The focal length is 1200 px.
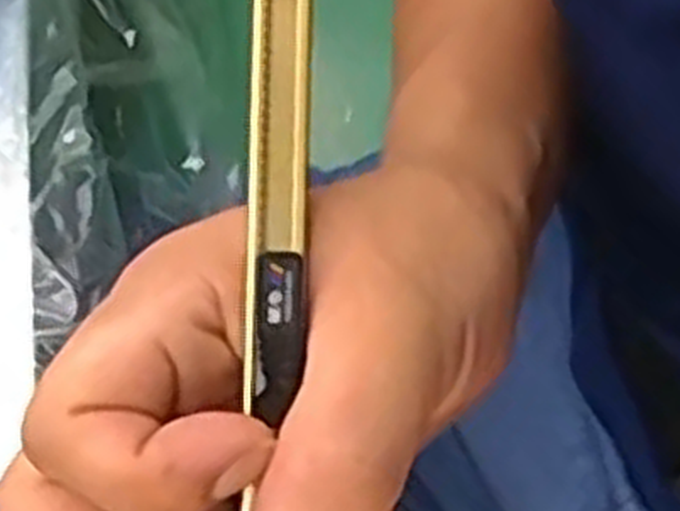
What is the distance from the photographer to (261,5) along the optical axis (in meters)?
0.23

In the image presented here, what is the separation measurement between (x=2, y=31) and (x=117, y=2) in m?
0.07

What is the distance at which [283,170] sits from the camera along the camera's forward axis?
22.6 cm

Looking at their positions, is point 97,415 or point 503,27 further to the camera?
point 503,27

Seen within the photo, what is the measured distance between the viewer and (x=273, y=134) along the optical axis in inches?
8.94

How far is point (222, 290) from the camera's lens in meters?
0.22

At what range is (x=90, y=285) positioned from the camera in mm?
327

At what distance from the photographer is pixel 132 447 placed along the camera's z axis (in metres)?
0.20

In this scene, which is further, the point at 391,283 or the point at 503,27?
the point at 503,27

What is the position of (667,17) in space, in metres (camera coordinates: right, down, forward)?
(0.072, -0.052, 0.261)

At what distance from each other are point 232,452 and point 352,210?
0.05 m

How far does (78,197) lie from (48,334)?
4.2cm

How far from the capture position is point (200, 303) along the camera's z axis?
0.22 meters

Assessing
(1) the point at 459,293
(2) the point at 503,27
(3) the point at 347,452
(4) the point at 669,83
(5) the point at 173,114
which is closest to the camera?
(3) the point at 347,452

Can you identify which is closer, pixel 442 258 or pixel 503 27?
pixel 442 258

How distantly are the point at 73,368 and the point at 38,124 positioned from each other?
0.531 feet

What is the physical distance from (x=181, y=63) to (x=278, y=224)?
0.25 m

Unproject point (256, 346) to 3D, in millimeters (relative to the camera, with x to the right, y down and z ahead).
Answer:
(-15, 16, 219)

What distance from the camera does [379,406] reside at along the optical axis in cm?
20.7

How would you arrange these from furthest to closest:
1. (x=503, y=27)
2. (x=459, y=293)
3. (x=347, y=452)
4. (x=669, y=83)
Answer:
1. (x=503, y=27)
2. (x=669, y=83)
3. (x=459, y=293)
4. (x=347, y=452)

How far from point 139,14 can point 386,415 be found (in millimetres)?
274

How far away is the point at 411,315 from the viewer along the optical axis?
214mm

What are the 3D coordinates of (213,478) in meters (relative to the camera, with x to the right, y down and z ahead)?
(-0.022, 0.038, 0.207)
